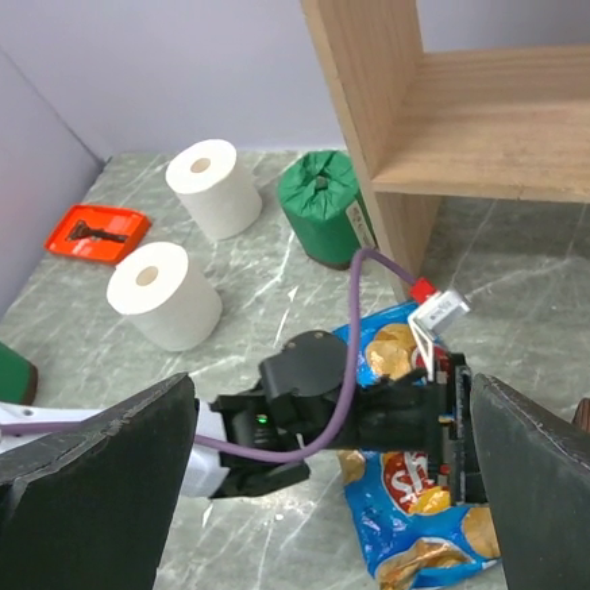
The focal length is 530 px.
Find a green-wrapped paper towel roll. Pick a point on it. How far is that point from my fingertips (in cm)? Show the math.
Where the fingertips would meet: at (331, 387), depth ≈ 14.9 cm
Green-wrapped paper towel roll: at (317, 192), depth ≈ 64.9 cm
Forward = object depth - fingertip depth = 64.9 - 14.9 = 50.0 cm
Right of the fingertips ≈ -3.4 cm
Down from the fingertips ≈ -17.6 cm
Total distance = sqrt(forward^2 + right^2 + down^2) = sqrt(50.0^2 + (-3.4)^2 + (-17.6)^2) = 53.1 cm
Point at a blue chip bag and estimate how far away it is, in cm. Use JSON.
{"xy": [423, 546], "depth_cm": 47.2}
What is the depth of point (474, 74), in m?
0.538
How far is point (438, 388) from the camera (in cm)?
41.1
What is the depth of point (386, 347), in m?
0.598
